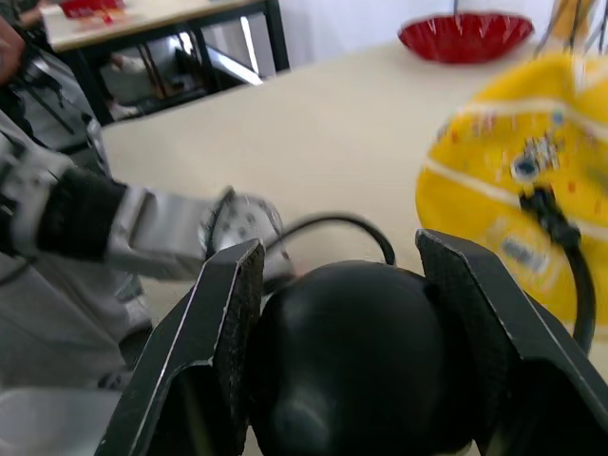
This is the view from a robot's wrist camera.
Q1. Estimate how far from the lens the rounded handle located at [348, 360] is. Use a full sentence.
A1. Looking through the camera, the rounded handle located at [348, 360] is about 2.6 inches away.

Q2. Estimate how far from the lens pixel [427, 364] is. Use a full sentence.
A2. Looking through the camera, pixel [427, 364] is about 2.6 inches away.

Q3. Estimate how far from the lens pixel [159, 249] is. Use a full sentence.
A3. Looking through the camera, pixel [159, 249] is about 9.9 inches away.

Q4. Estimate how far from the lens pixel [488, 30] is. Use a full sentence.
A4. Looking through the camera, pixel [488, 30] is about 28.2 inches away.

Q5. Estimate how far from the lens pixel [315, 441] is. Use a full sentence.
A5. Looking through the camera, pixel [315, 441] is about 2.4 inches away.

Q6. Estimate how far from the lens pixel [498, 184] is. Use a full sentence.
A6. Looking through the camera, pixel [498, 184] is about 10.0 inches away.

